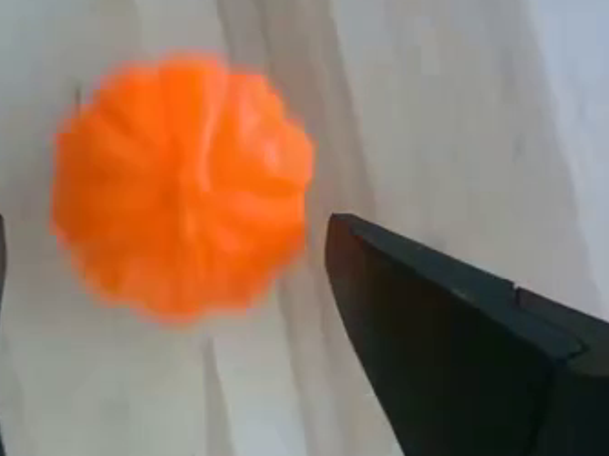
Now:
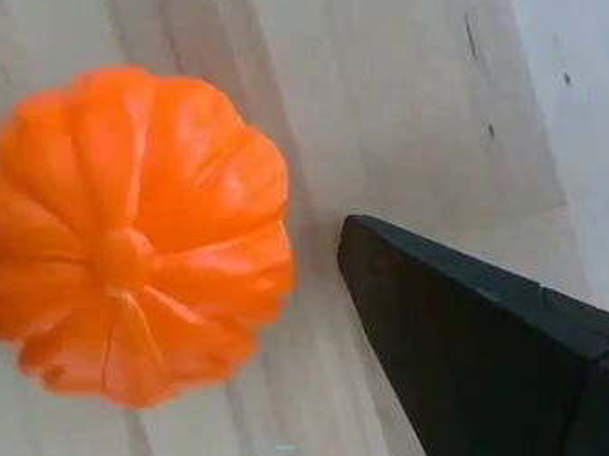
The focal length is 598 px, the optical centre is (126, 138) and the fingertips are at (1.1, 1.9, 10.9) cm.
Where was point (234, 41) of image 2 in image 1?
[319, 57]
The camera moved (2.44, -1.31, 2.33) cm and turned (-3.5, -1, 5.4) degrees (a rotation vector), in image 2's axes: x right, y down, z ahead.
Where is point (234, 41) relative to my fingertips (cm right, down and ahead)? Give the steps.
Same point in image 1: (319, 57)
Lens distortion: small
Corrected for the turn = (319, 57) rotated by (3.5, 1, -5.4) degrees = (322, 0)
Shift in x = 322 - 234 = 88 px
Pixels from centre = 322 - 126 = 196 px
Depth = (focal length · move right - pixels from centre · move ahead) / shift = (598 · 2.44 - 196 · 2.33) / 88 = (1459.12 - 456.68) / 88 = 1002.44 / 88 = 11.4 cm
Right of the camera = (x - centre x) · depth / focal length = (234 - 126) · 11.4 / 598 = 2.1 cm
Down from the camera = (y - centre y) · depth / focal length = (41 - 138) · 11.4 / 598 = -1.8 cm
Offset = (right, down, depth) - fingertips = (2.1, -1.8, 11.4) - (1.1, 1.9, 10.9) = (1.0, -3.7, 0.5) cm
Would closing now pinch that exact spot? no
